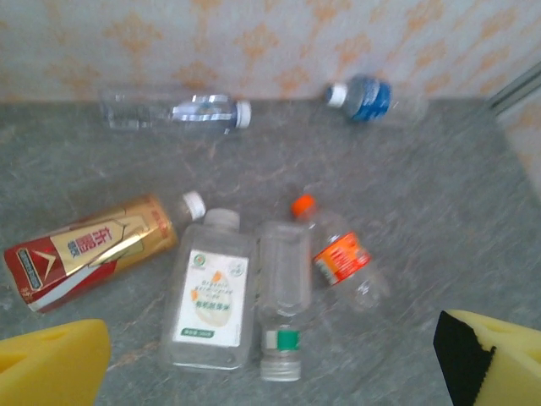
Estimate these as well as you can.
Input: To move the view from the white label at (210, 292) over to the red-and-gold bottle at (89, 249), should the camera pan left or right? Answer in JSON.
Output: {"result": "left"}
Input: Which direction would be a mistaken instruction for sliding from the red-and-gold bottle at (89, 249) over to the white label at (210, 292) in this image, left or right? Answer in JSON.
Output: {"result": "left"}
